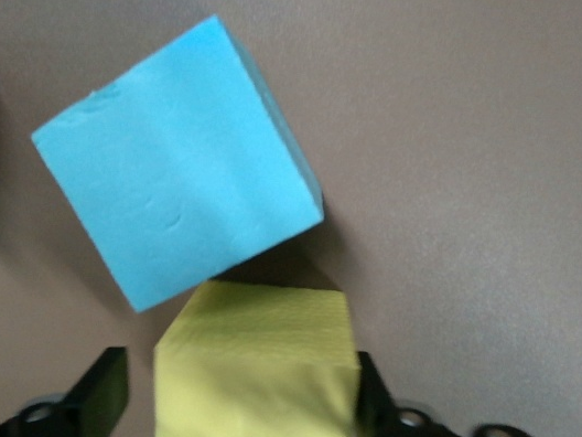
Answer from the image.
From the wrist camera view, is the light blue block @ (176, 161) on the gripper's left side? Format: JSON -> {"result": true}
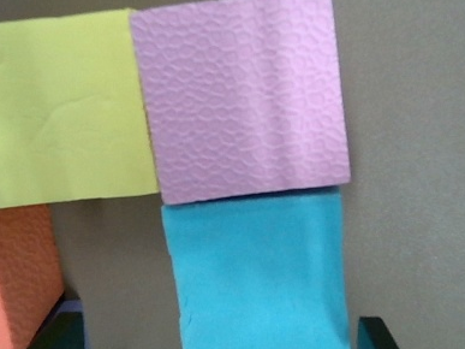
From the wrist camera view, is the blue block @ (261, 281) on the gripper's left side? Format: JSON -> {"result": false}
